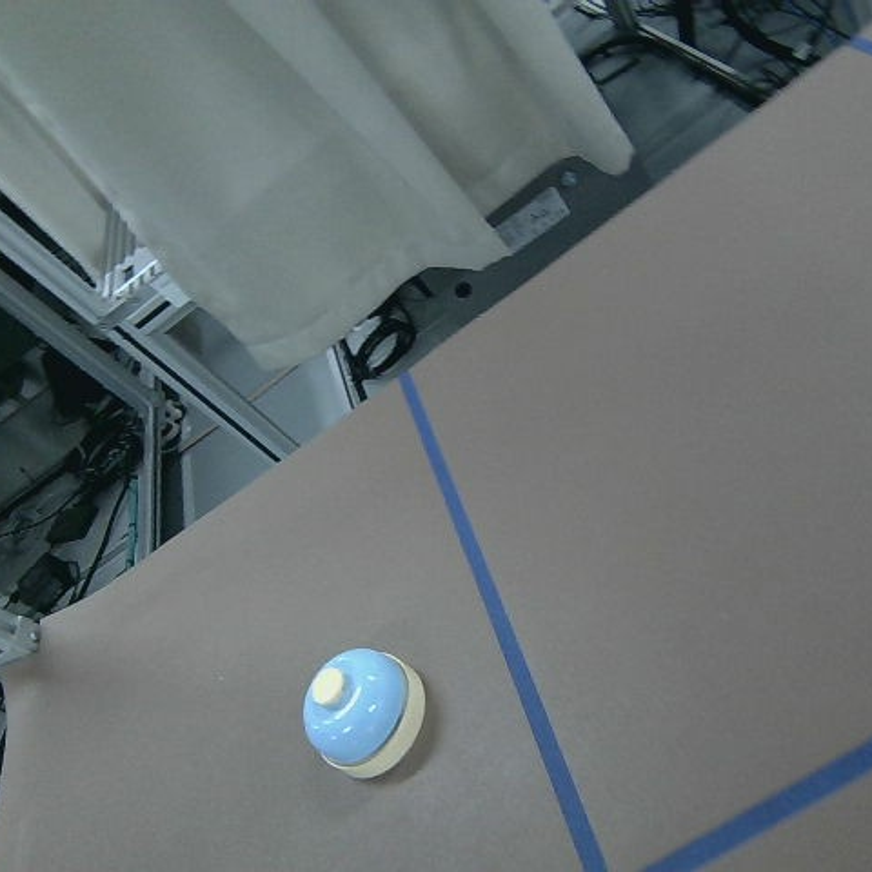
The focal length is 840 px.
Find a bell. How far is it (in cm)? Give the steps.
Pixel: (364, 711)
Edge pixels: (331, 766), (395, 659)
Apparent span = √((395 - 331)² + (766 - 659)²) = 125 px
Actual span ≈ 6.3 cm
Depth = focal length · actual span / apparent span = 840 · 6.3 / 125 = 42.3 cm
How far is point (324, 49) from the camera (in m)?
0.96
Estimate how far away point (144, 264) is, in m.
1.22
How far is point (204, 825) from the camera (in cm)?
49.4
